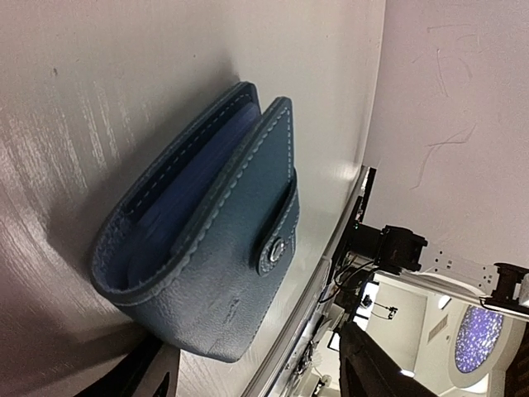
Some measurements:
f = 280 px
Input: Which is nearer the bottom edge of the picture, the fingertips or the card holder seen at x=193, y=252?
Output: the fingertips
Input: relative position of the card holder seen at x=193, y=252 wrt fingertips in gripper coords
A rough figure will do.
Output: left 14 millimetres, then up 48 millimetres, then back 11 millimetres
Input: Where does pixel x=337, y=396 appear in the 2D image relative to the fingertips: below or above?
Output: below
